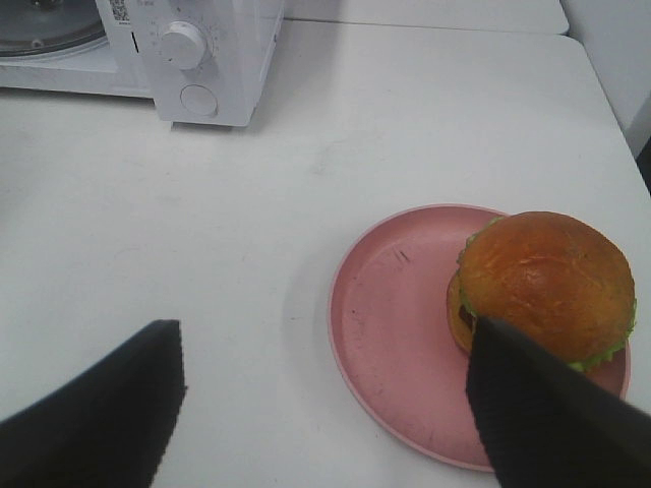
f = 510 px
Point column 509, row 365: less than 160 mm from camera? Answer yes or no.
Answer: yes
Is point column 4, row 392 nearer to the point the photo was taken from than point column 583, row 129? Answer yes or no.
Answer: yes
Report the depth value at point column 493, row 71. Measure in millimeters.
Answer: 630
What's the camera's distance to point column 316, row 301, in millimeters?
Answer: 414
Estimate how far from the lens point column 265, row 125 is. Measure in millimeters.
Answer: 556
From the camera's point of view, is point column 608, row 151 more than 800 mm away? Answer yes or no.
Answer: no
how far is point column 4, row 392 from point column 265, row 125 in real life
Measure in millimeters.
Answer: 340
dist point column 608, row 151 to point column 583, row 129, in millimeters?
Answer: 39
